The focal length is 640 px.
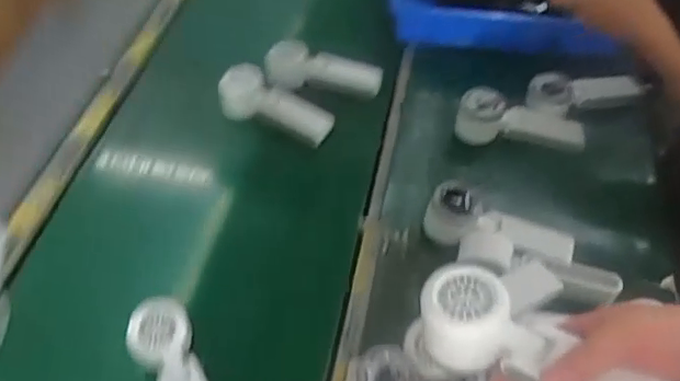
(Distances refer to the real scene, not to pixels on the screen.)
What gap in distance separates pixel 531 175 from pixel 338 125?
10.81 inches

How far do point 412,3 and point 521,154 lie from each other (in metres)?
0.297

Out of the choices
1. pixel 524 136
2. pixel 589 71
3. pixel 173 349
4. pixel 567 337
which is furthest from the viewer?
pixel 589 71

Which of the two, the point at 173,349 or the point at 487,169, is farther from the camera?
the point at 487,169

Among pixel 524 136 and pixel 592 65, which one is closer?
pixel 524 136

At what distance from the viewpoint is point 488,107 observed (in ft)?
2.676

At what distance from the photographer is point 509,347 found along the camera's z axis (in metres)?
0.401

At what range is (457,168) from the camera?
841 mm

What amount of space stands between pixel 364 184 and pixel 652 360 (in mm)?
619

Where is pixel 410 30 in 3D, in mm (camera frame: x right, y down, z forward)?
(104, -237, 940)

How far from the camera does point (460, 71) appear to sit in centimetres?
98.3

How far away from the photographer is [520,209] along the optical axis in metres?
0.861

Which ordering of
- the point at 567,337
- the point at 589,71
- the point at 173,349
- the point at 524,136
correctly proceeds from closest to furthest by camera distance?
the point at 567,337, the point at 173,349, the point at 524,136, the point at 589,71

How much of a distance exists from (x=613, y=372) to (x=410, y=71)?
66.5 centimetres

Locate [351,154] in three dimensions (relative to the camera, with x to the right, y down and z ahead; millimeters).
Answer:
(17, -52, 929)

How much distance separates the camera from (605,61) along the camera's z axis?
929mm

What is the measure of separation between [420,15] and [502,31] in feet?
0.417

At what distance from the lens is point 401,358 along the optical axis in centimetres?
59.1

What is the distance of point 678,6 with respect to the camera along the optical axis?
0.984 meters

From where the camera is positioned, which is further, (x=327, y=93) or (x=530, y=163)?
(x=327, y=93)

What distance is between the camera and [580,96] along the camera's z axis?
2.791ft

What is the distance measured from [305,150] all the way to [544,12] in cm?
40.1

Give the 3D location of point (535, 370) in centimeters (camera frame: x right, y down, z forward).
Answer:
(11.8, 10.9, 38.6)
